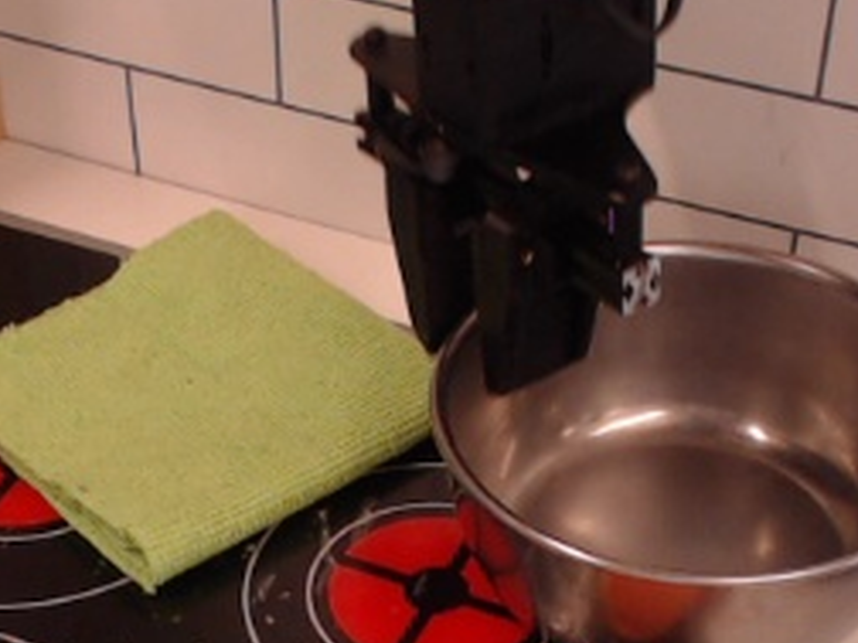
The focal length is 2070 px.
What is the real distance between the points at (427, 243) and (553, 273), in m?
0.040
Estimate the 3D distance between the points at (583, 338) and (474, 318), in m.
0.034
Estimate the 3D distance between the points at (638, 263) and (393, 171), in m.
0.072
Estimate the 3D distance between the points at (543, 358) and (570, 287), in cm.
1.8
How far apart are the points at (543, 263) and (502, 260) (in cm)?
0.9
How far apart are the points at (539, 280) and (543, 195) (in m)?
0.019
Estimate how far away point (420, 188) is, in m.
0.472
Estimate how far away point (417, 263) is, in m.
0.485
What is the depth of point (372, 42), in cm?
48.0
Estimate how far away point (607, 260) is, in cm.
43.4
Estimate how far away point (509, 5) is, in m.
0.424
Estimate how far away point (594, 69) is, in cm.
44.6
